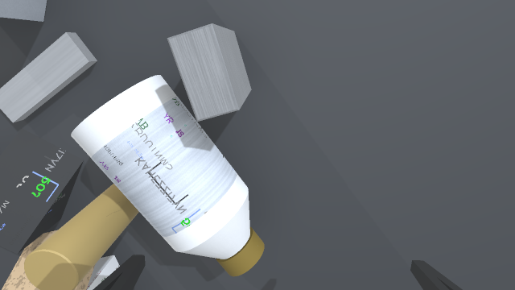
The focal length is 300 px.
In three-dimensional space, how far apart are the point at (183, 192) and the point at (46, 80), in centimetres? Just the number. 12
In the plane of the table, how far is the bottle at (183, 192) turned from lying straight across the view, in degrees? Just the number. 55
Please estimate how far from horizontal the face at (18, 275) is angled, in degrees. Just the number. 65
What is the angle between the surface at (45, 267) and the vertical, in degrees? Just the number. 90
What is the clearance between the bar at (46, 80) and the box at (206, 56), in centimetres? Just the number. 7
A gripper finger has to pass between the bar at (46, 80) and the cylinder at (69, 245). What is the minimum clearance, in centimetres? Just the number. 7
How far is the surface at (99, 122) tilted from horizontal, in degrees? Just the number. 4
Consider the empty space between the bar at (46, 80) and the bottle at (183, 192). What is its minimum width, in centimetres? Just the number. 3
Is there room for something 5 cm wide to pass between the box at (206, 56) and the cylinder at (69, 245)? yes
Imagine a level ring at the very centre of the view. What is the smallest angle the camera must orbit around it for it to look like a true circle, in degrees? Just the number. 19
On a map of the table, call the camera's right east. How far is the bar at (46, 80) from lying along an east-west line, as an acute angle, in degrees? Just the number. 33
